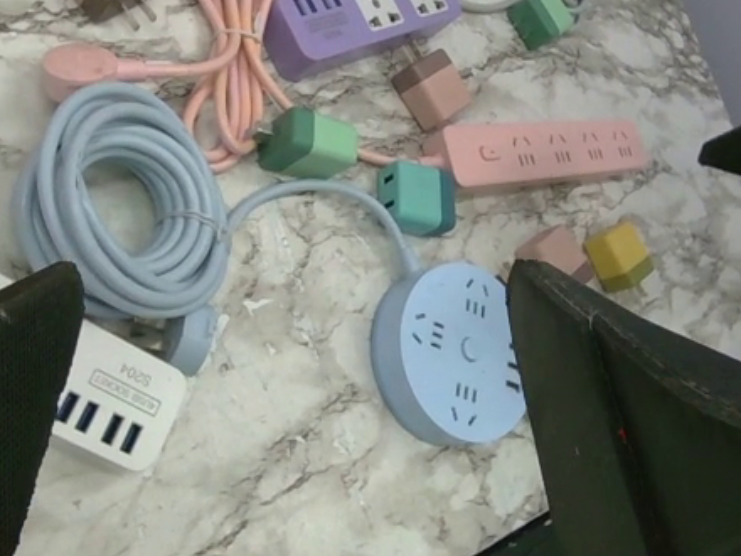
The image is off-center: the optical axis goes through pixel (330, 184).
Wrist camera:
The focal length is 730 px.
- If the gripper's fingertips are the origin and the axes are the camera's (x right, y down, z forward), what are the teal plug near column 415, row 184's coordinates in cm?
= [6.1, -1.8, 31.6]
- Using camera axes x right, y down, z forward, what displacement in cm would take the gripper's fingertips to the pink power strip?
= [13.9, -4.0, 37.4]
